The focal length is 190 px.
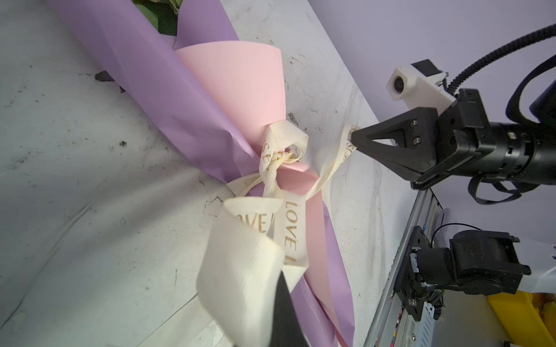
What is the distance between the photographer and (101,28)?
0.457ft

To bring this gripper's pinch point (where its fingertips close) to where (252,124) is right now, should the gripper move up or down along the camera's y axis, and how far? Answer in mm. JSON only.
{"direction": "up", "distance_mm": 93}

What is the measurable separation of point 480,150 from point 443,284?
0.318 meters

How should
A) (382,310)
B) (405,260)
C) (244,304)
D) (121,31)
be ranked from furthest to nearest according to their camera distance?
(405,260) → (382,310) → (121,31) → (244,304)

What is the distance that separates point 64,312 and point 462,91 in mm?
370

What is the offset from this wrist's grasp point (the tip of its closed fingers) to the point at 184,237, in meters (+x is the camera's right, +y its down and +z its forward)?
(-0.088, 0.012, 0.104)

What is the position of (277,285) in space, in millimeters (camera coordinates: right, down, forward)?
(2, 38, 70)

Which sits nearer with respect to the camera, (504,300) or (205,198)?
(205,198)

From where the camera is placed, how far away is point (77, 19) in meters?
0.144

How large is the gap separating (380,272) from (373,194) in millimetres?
147

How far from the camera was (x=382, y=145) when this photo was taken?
21.2 centimetres

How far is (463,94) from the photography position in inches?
7.18

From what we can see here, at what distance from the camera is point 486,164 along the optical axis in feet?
0.613

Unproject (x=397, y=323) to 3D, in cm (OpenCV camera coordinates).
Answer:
(21.3, 24.3, 33.2)

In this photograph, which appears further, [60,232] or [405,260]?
[405,260]

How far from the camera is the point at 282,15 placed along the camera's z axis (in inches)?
18.54

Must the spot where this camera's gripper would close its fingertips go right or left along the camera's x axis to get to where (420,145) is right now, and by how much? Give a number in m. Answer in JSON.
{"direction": "right", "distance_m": 0.150}

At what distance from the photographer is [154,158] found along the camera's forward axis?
8.15 inches

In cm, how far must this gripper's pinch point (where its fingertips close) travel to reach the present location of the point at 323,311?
11.7

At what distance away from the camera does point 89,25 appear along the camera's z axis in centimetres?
14.2

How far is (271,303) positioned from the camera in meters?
0.065

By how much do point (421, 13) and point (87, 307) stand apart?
782mm

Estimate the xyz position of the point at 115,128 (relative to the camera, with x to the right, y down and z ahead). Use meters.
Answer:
(-0.158, -0.040, 0.197)

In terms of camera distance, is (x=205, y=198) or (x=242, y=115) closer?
(x=242, y=115)

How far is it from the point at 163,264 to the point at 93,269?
0.161ft

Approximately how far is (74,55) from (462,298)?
0.833 metres

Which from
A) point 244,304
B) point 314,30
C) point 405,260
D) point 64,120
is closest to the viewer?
point 244,304
